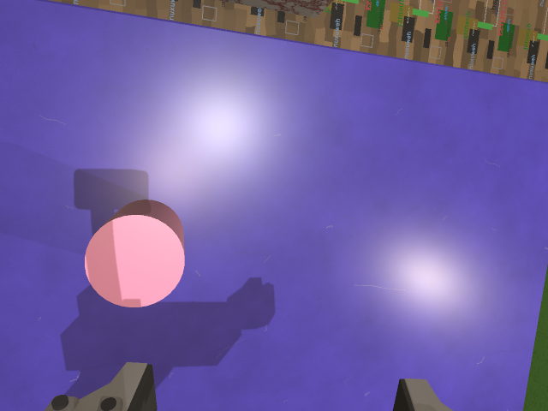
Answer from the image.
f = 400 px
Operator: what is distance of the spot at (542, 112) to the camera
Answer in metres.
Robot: 0.377 m from the camera.
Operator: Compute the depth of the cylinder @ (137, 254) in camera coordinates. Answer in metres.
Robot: Close to 0.233 m.
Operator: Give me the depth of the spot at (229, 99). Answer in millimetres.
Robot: I'd say 309 mm.
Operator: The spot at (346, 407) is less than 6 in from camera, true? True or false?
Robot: False
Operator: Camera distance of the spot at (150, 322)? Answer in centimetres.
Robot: Roughly 31.7 cm.
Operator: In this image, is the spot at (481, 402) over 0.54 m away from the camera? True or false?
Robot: False
